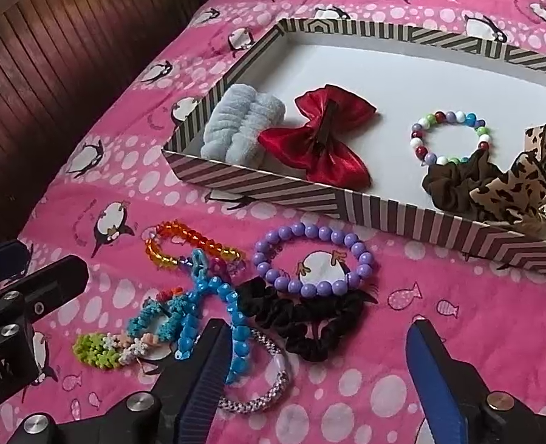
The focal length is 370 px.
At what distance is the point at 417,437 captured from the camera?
162 mm

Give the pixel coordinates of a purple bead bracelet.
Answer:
(313, 258)

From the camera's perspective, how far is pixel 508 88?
0.294 metres

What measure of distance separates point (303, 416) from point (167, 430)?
0.442 ft

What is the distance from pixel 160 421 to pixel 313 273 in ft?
0.558

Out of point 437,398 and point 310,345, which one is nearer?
point 437,398

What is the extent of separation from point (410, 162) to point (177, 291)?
7.53 inches

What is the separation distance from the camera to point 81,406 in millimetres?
212

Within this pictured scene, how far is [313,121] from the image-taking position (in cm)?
28.2

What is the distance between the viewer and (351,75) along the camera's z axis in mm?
345

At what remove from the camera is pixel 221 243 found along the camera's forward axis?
0.866 feet

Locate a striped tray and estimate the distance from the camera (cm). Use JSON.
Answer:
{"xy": [371, 209], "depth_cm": 22.2}

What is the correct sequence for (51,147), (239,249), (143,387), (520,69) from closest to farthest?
1. (143,387)
2. (239,249)
3. (520,69)
4. (51,147)

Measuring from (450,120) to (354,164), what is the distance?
10.1 cm

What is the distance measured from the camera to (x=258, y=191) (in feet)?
0.873

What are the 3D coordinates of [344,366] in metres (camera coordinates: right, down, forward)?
(0.039, 0.081, 0.196)

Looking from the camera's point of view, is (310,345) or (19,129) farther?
(19,129)

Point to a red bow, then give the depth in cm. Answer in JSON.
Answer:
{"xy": [319, 143], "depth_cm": 26.6}

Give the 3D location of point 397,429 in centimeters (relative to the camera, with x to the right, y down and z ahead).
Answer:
(6.3, 10.9, 16.7)

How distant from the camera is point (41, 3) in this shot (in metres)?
0.385
